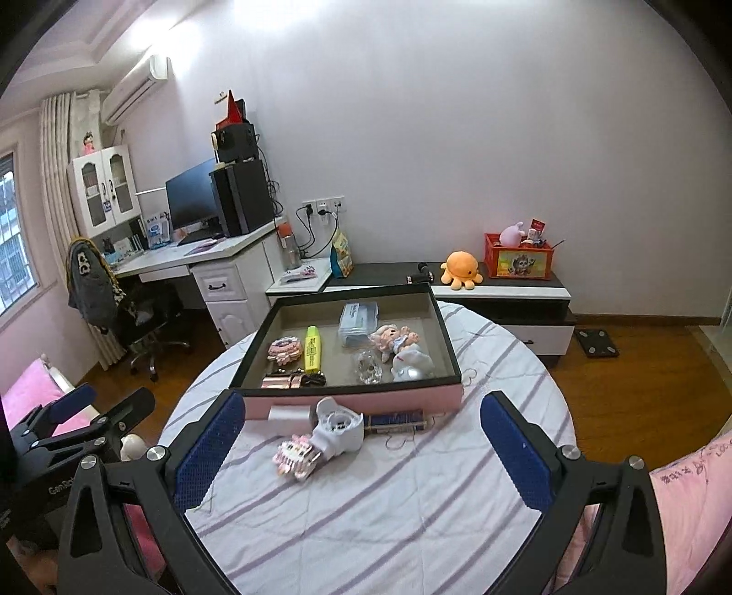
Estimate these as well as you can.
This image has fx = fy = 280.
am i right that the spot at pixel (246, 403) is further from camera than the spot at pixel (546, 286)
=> nope
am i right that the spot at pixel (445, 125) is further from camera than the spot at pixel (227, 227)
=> nope
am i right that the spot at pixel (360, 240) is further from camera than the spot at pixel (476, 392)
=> yep
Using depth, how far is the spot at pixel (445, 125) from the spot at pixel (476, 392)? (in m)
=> about 1.294m
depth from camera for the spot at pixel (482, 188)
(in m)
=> about 1.220m
